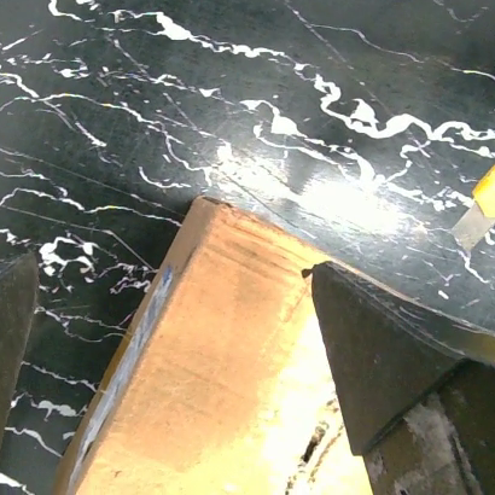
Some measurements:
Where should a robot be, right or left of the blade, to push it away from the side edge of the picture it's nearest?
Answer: right
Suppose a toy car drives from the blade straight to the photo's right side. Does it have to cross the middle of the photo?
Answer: no
